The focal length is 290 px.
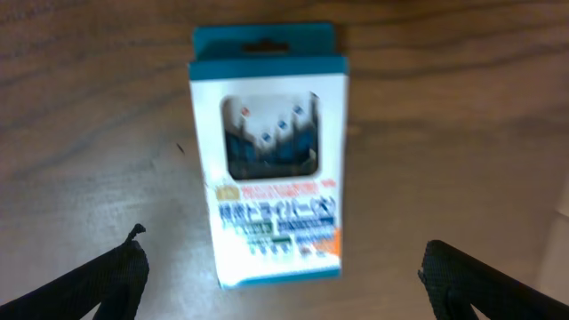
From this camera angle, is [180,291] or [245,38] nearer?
[245,38]

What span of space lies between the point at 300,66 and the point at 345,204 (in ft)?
0.31

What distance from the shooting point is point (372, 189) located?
0.620 ft

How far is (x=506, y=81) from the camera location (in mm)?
176

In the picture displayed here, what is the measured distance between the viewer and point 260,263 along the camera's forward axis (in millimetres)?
172

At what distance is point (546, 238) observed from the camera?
0.720 ft

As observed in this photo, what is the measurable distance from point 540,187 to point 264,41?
8.56 inches

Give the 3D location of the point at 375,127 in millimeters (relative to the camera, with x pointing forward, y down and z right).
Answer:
(176, -19, 57)

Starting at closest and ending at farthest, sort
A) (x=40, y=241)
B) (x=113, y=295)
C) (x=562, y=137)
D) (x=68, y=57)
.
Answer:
(x=113, y=295) < (x=68, y=57) < (x=40, y=241) < (x=562, y=137)

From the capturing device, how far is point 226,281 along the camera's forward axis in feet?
0.57

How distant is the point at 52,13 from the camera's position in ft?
0.45

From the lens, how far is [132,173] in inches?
6.56

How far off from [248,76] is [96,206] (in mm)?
120

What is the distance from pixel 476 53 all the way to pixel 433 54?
2.8cm

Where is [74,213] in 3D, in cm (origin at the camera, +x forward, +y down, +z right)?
(16.9, 3.3, -12.3)

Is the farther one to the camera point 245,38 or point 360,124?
point 360,124

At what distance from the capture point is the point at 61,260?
0.18m

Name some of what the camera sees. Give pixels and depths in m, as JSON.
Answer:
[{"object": "small blue-and-white box", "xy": [272, 150], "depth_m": 0.154}]
